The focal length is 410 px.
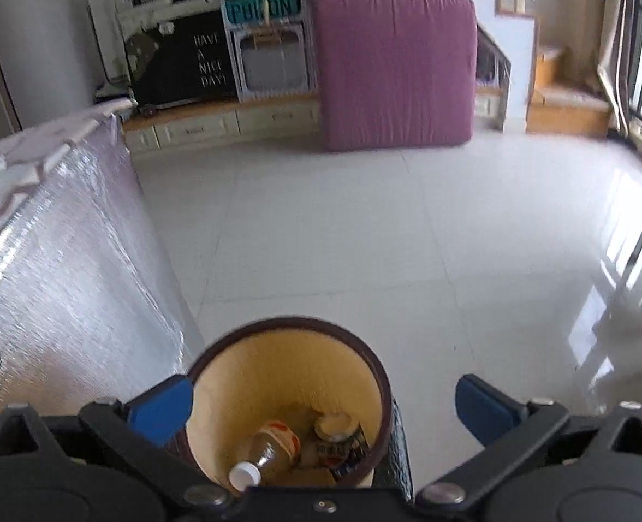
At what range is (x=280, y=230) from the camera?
1.467 metres

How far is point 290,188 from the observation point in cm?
167.7

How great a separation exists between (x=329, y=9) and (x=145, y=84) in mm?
1083

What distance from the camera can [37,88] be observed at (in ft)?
5.764

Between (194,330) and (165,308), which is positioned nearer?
(165,308)

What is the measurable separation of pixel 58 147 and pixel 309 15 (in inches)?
62.72

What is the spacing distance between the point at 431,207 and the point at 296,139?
877 millimetres

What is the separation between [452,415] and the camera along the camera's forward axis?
2.887ft

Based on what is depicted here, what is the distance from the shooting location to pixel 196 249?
142.7 centimetres

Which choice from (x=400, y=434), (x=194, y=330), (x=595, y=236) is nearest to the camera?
(x=400, y=434)

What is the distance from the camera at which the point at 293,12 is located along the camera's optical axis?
163.0 cm

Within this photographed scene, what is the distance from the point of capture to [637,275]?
1133 mm

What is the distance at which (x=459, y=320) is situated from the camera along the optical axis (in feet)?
3.585

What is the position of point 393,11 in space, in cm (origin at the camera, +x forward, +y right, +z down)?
(147.0, 30.2, -105.5)

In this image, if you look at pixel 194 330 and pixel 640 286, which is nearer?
pixel 194 330

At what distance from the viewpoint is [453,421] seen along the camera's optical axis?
0.868 meters

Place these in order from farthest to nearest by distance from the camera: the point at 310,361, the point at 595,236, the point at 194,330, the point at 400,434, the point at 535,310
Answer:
1. the point at 595,236
2. the point at 535,310
3. the point at 194,330
4. the point at 400,434
5. the point at 310,361

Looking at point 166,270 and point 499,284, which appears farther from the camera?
point 499,284

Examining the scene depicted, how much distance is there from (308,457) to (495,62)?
6.447ft

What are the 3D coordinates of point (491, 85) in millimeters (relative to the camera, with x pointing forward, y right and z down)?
(1829, 868, -906)

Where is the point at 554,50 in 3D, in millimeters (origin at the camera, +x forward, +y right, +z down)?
(1875, 1367, -1255)

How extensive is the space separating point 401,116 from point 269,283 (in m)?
1.028

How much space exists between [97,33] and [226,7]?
100.9 cm
